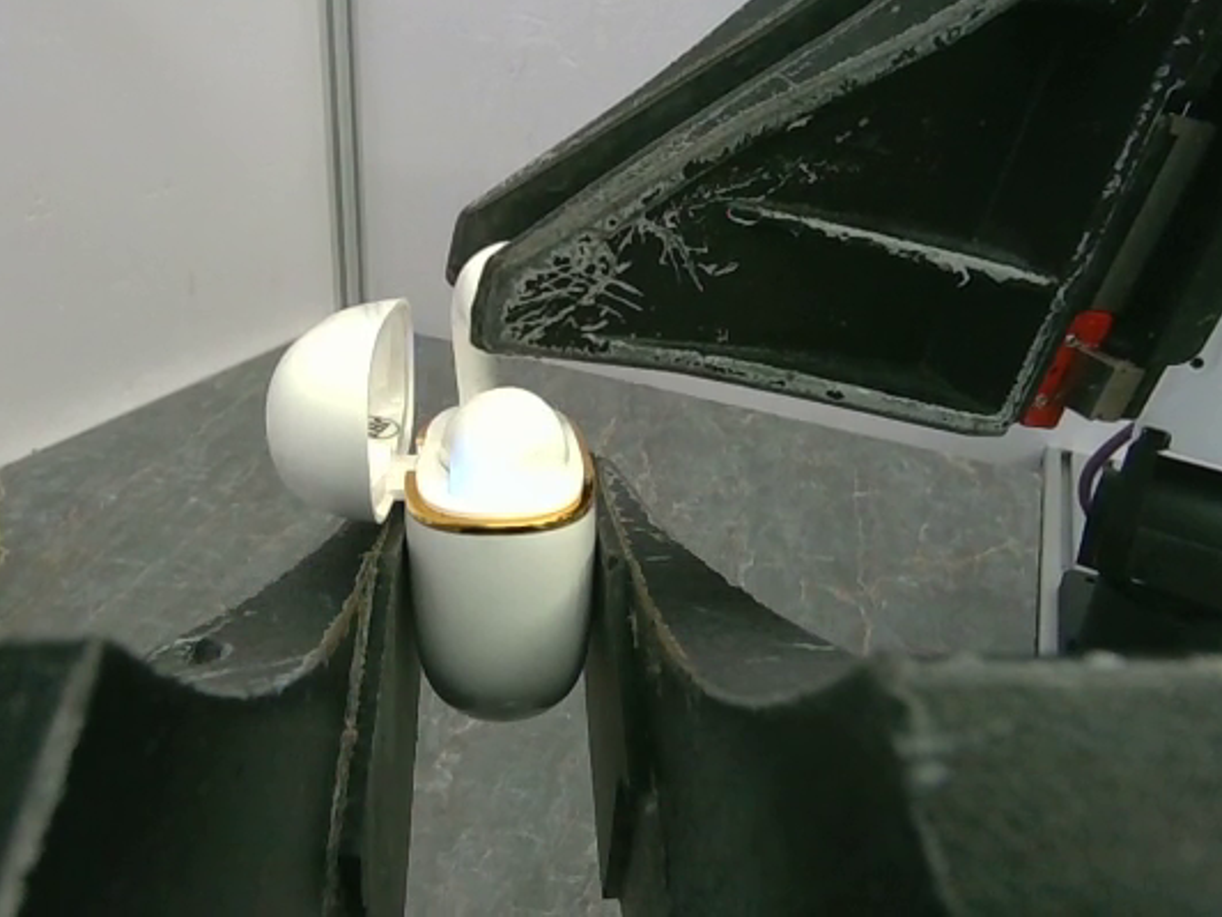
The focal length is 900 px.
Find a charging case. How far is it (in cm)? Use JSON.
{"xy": [497, 566], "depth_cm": 9.7}
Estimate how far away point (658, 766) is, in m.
0.065
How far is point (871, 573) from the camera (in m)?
0.584
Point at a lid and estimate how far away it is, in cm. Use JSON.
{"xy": [338, 401], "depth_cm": 10.2}
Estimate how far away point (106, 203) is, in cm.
76.2
